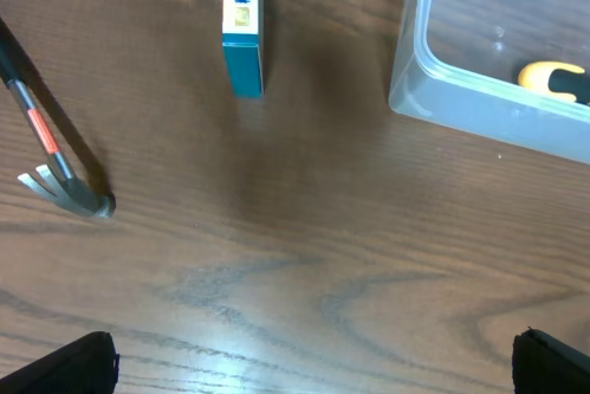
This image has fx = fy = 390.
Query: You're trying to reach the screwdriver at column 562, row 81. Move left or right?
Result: Right
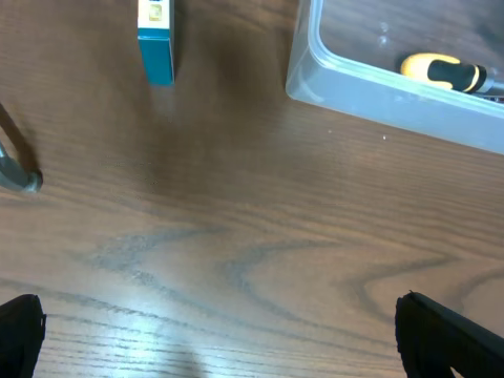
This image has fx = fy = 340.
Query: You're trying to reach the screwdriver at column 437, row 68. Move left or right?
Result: Right
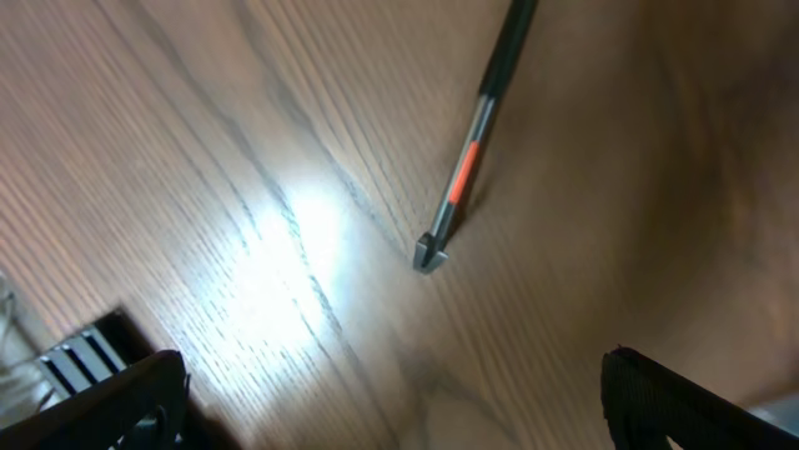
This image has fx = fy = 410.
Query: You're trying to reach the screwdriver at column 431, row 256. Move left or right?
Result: Right
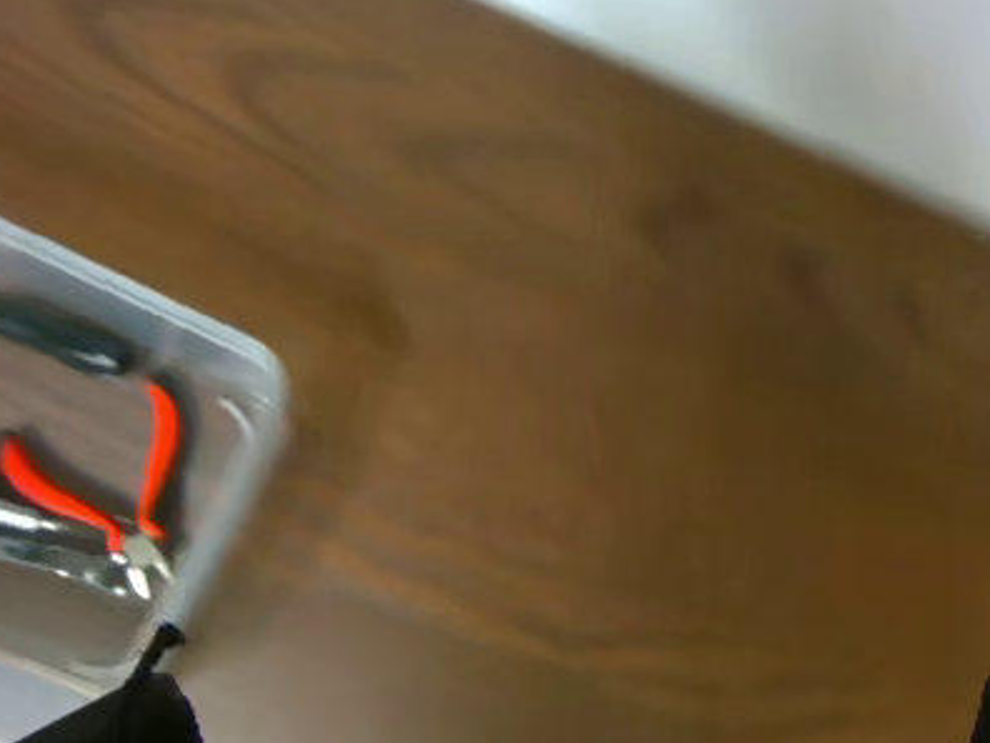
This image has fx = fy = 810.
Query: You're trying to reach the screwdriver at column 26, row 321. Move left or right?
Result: Left
